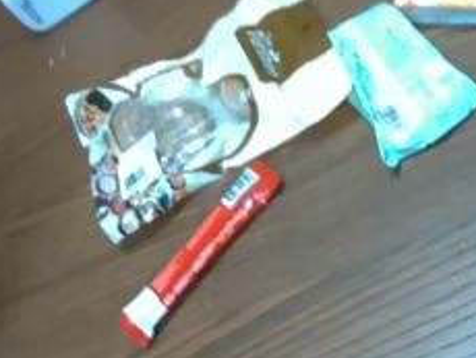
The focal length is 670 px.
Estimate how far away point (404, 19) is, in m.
0.479
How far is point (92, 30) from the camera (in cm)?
68.1
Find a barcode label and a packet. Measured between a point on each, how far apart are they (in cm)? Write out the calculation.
Barcode label: pixel (247, 179), depth ~ 50.1 cm
Packet: pixel (179, 121), depth ~ 53.4 cm
Gap in the image plane ~ 7.5 cm
Depth gap = 53.4 - 50.1 = 3.3 cm
Total distance = sqrt(gap in the image plane**2 + depth gap**2) = sqrt(7.5**2 + 3.3**2) = 8.2 cm
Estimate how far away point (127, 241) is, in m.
0.538
